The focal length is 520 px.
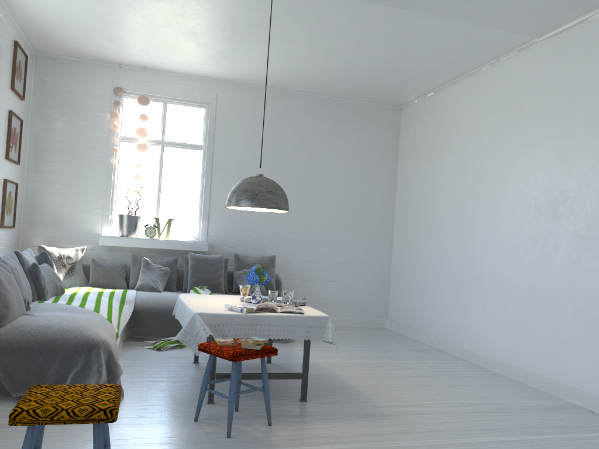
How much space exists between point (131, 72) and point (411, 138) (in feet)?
14.2

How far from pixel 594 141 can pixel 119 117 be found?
236 inches

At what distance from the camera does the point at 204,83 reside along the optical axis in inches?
306

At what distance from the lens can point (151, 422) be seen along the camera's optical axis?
3.60 meters

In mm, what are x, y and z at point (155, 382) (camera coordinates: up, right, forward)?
(-1306, -1265, 4570)

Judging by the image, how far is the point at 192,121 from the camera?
7.80 meters

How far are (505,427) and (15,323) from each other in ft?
12.7

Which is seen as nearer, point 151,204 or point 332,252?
point 151,204

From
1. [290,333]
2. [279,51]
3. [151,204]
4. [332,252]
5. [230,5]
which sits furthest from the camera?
[332,252]

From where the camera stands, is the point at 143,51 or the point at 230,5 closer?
the point at 230,5

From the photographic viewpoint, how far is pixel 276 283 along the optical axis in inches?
301

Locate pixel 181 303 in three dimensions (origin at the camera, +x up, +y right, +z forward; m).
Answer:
(-0.64, -1.09, 4.76)

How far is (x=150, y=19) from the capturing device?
578cm

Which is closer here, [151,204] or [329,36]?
[329,36]

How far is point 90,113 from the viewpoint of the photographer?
24.1 feet

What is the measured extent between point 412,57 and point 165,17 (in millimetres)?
2949

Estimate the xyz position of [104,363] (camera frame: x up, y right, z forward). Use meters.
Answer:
(-1.01, -1.52, 4.04)

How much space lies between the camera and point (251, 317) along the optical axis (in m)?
4.11

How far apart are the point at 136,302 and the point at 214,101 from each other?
3.29 metres

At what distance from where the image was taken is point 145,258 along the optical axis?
7014 millimetres

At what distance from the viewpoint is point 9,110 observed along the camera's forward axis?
6.11 metres

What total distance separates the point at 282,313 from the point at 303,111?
15.3ft

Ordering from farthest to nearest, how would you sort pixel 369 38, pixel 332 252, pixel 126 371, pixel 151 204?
pixel 332 252 > pixel 151 204 > pixel 369 38 > pixel 126 371
